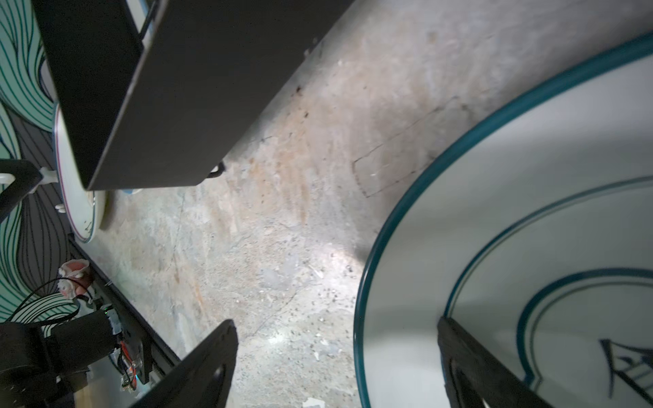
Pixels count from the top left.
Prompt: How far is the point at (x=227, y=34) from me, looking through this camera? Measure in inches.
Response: 2.8

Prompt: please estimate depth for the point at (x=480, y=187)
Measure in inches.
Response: 3.1

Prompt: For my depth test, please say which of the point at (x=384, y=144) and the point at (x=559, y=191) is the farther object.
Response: point at (x=384, y=144)

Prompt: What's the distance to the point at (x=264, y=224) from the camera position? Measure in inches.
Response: 6.2

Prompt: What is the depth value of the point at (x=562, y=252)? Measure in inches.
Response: 3.0

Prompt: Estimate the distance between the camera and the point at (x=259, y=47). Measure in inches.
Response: 3.2

